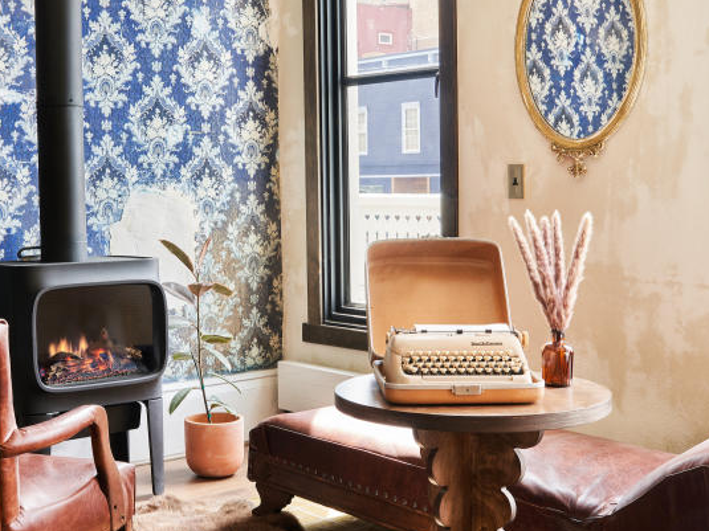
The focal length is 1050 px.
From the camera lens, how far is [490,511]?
2.67m

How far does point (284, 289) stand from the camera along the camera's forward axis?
222 inches

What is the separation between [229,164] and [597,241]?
2.06 meters

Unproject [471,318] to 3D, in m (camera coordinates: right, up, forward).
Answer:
(0.38, -0.17, 3.51)

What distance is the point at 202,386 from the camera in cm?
475

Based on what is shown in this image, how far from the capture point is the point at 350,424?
378 cm

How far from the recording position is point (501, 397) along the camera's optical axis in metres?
2.52

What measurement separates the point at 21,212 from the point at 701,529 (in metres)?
3.21

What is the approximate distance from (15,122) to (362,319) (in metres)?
1.95

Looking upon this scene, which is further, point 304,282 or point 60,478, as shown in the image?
point 304,282

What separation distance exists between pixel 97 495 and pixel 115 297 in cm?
184

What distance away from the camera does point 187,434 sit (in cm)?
473

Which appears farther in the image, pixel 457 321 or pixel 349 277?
pixel 349 277

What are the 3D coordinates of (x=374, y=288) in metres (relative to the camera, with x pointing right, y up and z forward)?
(0.06, -0.07, 3.52)

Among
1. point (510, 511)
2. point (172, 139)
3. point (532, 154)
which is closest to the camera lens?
point (510, 511)

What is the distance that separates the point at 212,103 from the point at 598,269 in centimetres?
219

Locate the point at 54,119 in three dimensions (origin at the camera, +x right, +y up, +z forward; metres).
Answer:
(-1.24, 0.60, 4.23)

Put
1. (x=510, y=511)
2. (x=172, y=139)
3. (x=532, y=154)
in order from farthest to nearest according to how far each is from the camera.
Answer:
(x=172, y=139) > (x=532, y=154) > (x=510, y=511)

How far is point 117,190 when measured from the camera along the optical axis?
4.92 m

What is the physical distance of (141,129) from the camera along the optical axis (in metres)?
5.00

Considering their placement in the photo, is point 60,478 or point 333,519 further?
point 333,519

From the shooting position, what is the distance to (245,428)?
5.46m

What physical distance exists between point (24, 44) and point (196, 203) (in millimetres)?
1156
